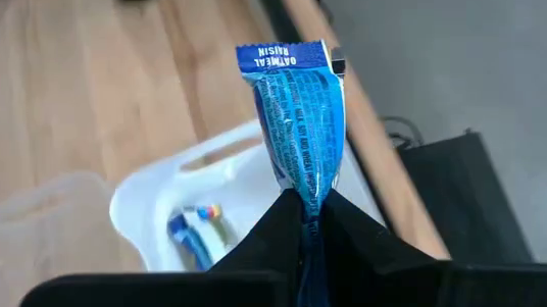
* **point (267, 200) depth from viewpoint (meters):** 0.244
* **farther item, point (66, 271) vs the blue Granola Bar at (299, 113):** point (66, 271)
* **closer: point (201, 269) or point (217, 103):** point (201, 269)
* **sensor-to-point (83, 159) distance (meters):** 0.295
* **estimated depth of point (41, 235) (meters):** 0.282
